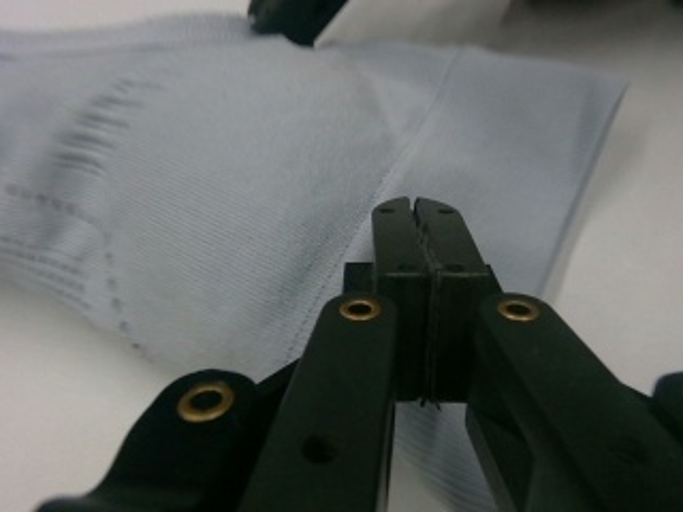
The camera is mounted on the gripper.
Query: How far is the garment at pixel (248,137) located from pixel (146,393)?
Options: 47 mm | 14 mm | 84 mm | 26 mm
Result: 84 mm
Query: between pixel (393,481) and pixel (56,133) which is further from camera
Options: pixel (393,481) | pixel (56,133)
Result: pixel (56,133)
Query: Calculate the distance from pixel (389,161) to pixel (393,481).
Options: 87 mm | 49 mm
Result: 87 mm
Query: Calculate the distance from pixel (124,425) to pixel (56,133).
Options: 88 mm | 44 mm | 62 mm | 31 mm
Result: 88 mm
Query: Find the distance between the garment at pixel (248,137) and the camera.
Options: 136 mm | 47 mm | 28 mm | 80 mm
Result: 136 mm
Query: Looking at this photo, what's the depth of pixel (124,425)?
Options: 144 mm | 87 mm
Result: 144 mm
